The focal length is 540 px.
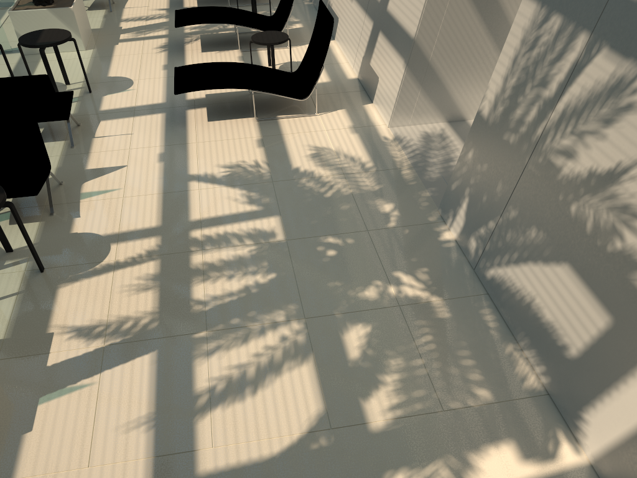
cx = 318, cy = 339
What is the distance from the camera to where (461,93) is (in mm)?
6857

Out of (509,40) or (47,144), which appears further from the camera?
(47,144)

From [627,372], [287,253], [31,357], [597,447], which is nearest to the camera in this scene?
[627,372]

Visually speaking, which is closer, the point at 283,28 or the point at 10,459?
the point at 10,459

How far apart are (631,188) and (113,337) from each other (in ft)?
12.7

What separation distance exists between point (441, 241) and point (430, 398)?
195cm

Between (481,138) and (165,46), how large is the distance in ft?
22.2

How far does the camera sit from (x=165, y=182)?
6.13m

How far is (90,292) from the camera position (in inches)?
190

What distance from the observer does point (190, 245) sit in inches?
209

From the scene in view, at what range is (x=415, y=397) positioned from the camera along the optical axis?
3.97m

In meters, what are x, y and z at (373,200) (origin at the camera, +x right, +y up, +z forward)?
(0.59, 1.49, 5.81)

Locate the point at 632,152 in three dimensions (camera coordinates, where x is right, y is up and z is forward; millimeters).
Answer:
(1903, 1132, 3282)

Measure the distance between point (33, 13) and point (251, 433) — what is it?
8674 mm

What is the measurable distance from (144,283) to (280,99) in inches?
163

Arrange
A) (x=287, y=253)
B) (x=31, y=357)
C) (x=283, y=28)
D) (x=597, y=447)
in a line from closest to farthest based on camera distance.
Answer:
(x=597, y=447), (x=31, y=357), (x=287, y=253), (x=283, y=28)

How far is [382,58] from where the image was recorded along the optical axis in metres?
7.23

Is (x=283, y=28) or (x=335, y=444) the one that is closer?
(x=335, y=444)

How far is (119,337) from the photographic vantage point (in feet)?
14.6

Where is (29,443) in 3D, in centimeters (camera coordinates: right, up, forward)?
(-199, -71, 374)

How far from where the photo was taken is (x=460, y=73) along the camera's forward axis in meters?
6.67

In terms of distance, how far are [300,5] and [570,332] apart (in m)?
9.91

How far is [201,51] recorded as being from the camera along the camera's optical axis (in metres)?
9.08
